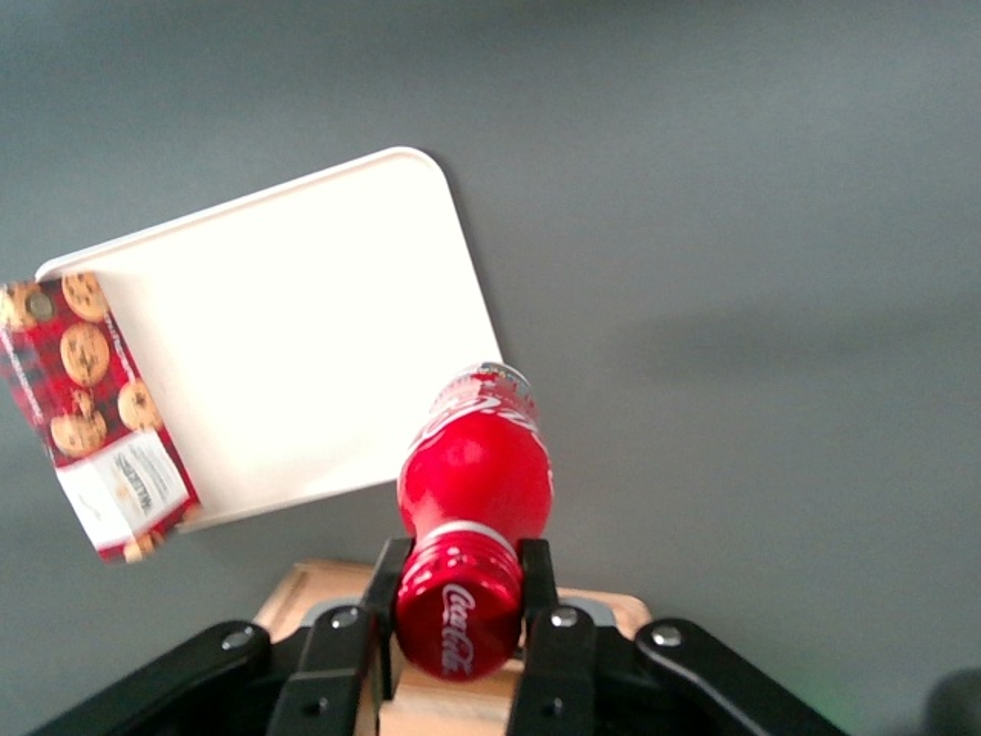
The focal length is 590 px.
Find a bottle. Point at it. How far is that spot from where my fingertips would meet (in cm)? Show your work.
Where the fingertips would meet: pixel (460, 572), depth ≈ 15.5 cm
Bottle: pixel (475, 474), depth ≈ 15.9 cm
Forward = object depth - fingertip depth = 15.9 - 15.5 = 0.4 cm
Right of the fingertips ≈ 0.4 cm
Down from the fingertips ≈ -2.5 cm
Straight-line distance = √(forward² + right² + down²) = √(0.4² + 0.4² + (-2.5)²) = 2.6 cm
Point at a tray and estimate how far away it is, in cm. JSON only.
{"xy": [293, 353], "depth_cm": 49.6}
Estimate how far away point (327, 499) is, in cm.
53.9
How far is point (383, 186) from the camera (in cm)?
45.5
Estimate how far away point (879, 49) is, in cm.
41.6
